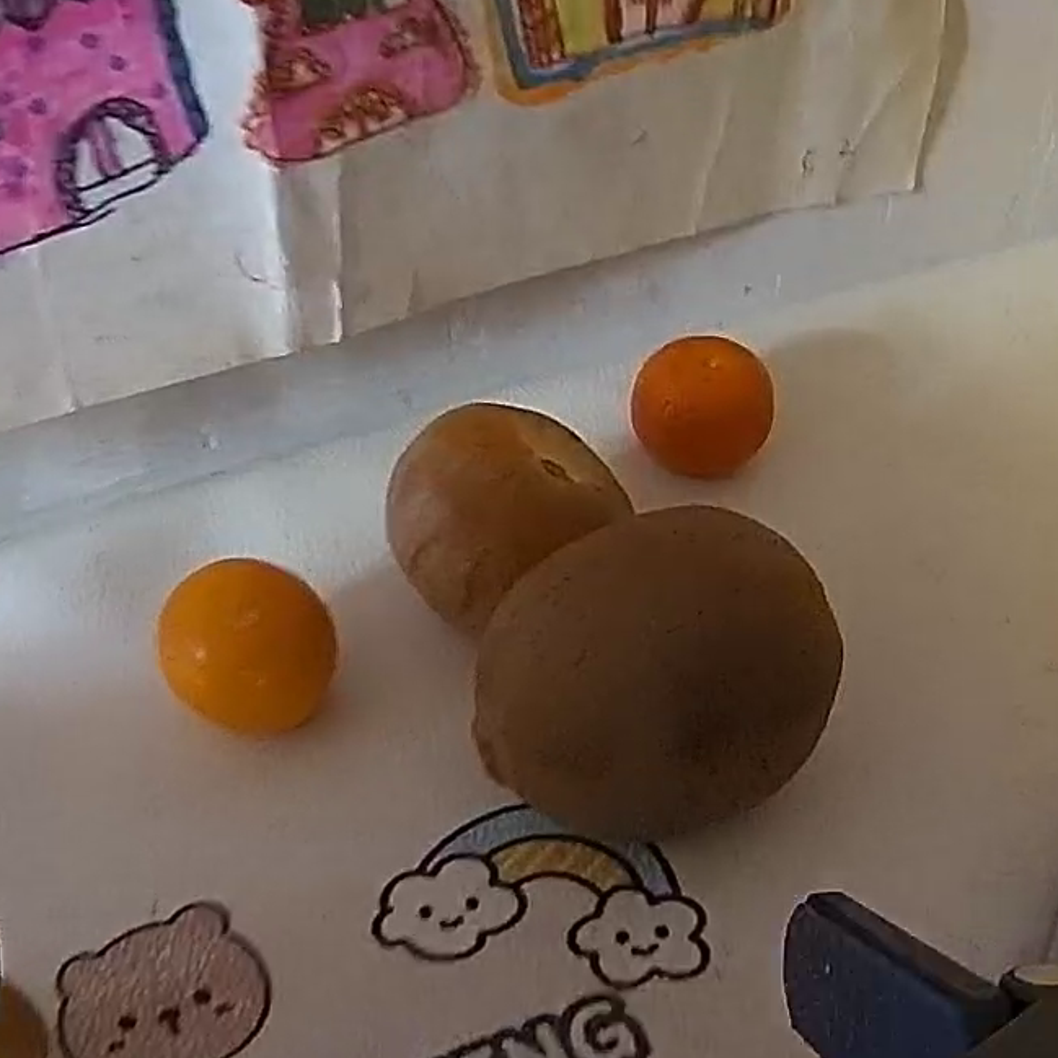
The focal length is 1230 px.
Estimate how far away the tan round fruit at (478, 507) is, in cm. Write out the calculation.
Physical size ≈ 4.4 cm
Edge pixels: (400, 569), (574, 432)
Size in the image = sqrt((574 - 400)^2 + (569 - 432)^2) = 221 px
Depth = focal length * physical size / size in the image = 1230 * 4.4 / 221 = 24.5 cm
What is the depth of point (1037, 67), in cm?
29.6
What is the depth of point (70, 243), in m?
0.241
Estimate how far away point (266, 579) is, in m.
0.233
